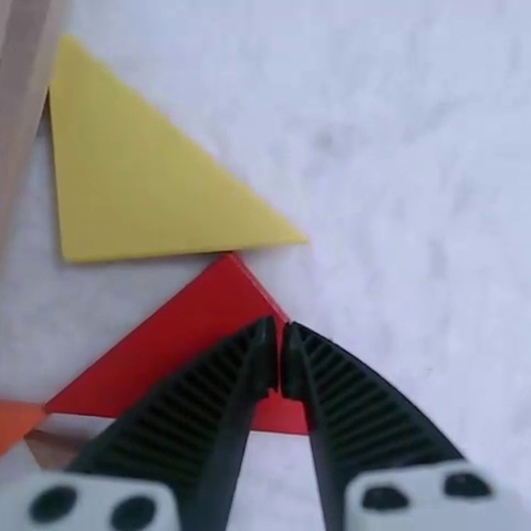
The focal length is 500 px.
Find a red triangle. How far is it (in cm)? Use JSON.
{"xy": [226, 298], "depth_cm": 14.2}
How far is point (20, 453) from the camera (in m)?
0.146
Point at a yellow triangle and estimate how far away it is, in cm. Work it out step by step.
Pixel: (142, 193)
Endpoints: (80, 260), (185, 136)
Size in pixels = sqrt((185 - 80)^2 + (260 - 136)^2) = 162 px
Physical size ≈ 4.6 cm
Distance from the camera = focal length * physical size / size in pixels = 500 * 4.6 / 162 = 14.2 cm
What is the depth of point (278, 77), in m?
0.147
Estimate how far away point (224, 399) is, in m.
0.102
